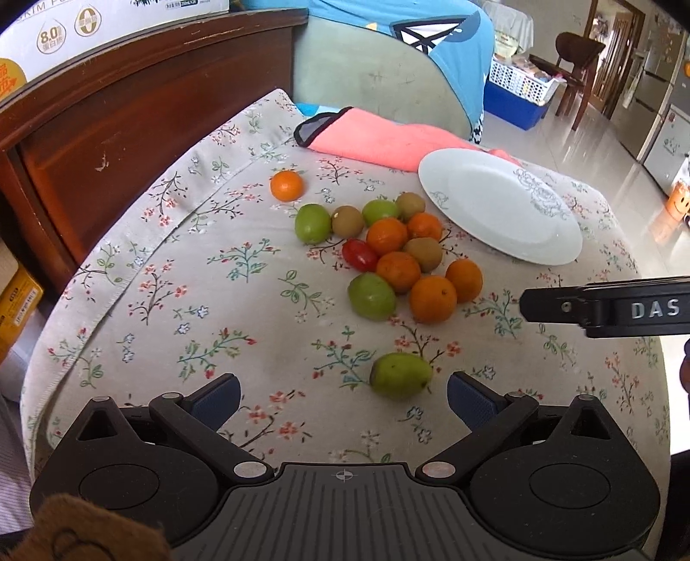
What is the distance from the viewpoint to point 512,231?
0.963 feet

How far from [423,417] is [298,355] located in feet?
0.290

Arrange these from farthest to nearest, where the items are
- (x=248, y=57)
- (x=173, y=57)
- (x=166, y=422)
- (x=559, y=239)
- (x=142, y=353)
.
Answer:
1. (x=248, y=57)
2. (x=559, y=239)
3. (x=173, y=57)
4. (x=142, y=353)
5. (x=166, y=422)

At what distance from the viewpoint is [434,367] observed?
8.12 inches

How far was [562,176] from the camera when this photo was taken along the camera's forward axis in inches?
16.84

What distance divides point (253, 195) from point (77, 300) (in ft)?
0.638

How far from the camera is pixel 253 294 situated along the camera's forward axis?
0.228 m

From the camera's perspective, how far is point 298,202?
29.8 cm

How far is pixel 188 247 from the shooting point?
25.5 centimetres

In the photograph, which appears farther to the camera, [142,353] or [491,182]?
[491,182]

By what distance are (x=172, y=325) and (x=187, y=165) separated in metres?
0.175

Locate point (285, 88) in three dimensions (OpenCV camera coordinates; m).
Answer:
(-0.100, -0.351, 0.449)

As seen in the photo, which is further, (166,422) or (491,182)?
(491,182)

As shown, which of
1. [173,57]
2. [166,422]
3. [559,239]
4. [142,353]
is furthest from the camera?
[559,239]

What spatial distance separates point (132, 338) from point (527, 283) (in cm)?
32.6

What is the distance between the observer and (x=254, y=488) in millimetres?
54

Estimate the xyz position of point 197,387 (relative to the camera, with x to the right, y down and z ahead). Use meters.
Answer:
(-0.092, 0.055, 0.180)

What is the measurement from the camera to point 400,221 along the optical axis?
0.271 m

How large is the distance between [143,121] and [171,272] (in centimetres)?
15.4

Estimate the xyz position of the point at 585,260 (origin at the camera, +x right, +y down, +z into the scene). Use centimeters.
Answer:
(27.6, -4.3, 29.4)

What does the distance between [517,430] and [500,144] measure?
1549 mm

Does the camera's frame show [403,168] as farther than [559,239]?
Yes

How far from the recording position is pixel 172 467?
0.183ft
